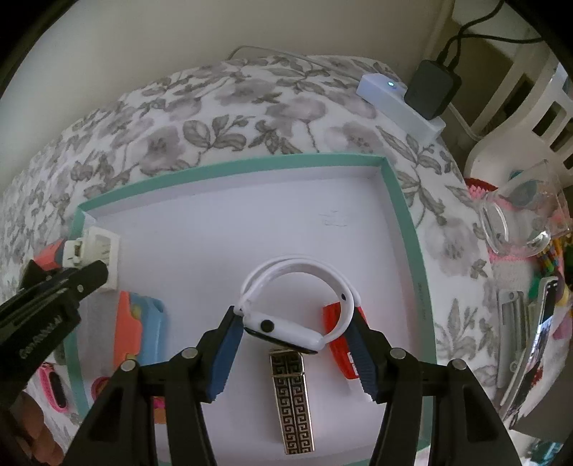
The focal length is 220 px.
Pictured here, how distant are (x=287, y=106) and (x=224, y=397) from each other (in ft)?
0.932

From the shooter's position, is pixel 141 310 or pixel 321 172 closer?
pixel 141 310

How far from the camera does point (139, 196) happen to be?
0.158 metres

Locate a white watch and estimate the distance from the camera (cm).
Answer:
(283, 332), 9.0 cm

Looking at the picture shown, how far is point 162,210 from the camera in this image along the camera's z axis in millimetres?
167

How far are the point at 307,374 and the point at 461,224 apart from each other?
8.00 inches

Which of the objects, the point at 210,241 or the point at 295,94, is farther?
the point at 295,94

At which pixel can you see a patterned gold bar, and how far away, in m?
[293, 398], 0.116 m

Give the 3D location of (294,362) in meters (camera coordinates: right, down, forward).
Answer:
(0.003, 0.067, 0.123)

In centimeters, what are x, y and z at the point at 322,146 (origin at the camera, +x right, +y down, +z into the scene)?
(3.1, -10.1, 19.3)

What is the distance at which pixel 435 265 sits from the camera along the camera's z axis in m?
0.162

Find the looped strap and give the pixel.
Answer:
[300, 272]

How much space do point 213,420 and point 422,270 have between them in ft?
0.609

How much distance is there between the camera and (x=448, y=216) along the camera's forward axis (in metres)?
0.177

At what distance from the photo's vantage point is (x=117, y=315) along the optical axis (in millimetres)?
121

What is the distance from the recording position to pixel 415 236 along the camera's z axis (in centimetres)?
13.6

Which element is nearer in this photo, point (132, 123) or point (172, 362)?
point (172, 362)

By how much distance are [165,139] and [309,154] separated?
16.9 centimetres

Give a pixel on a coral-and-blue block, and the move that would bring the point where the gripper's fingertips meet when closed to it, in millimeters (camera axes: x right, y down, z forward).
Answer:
(138, 332), offset (-106, 18, -10)

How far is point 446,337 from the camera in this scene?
0.144 meters

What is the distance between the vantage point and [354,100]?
0.220 meters
